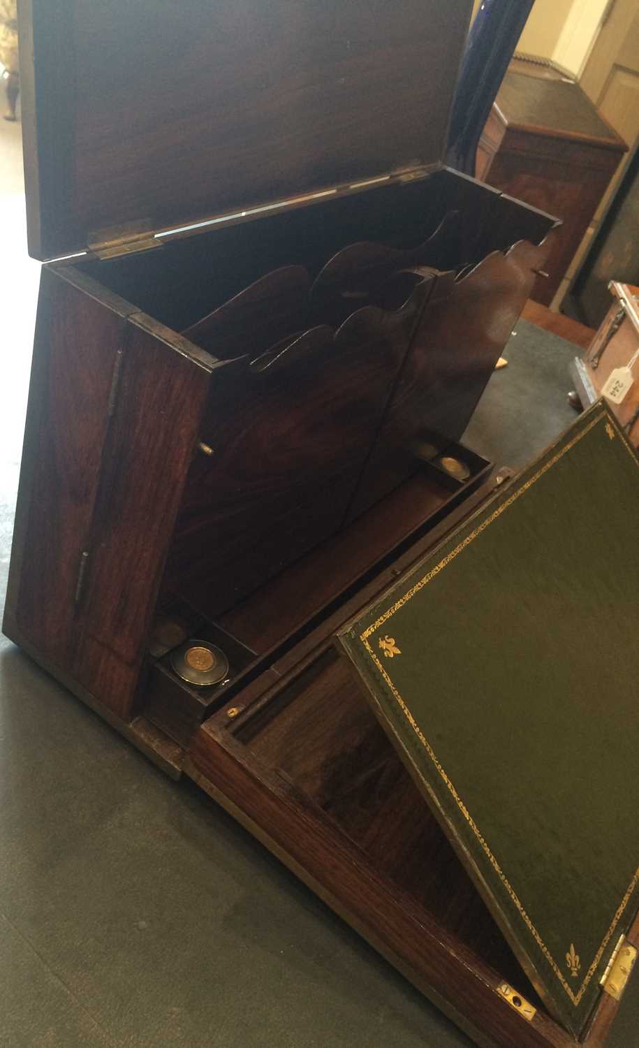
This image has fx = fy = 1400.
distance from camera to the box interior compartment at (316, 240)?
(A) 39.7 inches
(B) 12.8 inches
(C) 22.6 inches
A
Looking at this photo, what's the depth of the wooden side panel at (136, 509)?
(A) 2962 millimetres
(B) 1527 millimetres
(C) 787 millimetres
C
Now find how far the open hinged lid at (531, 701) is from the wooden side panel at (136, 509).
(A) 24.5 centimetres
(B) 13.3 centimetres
A
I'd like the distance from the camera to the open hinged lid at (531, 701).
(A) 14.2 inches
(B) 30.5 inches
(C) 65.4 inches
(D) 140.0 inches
B
